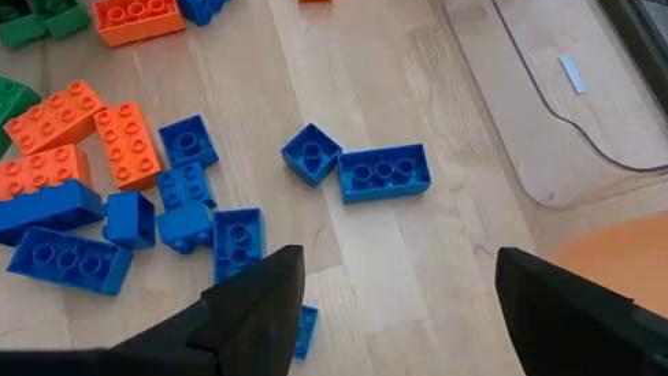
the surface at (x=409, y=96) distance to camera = 0.366 metres
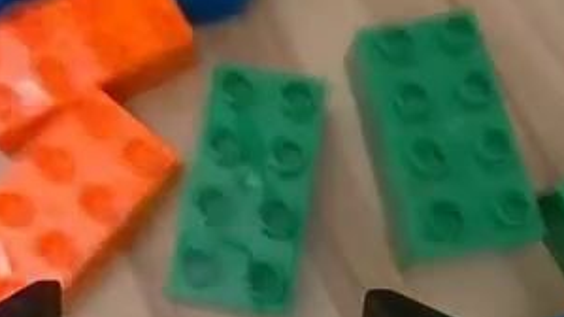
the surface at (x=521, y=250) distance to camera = 0.178 metres
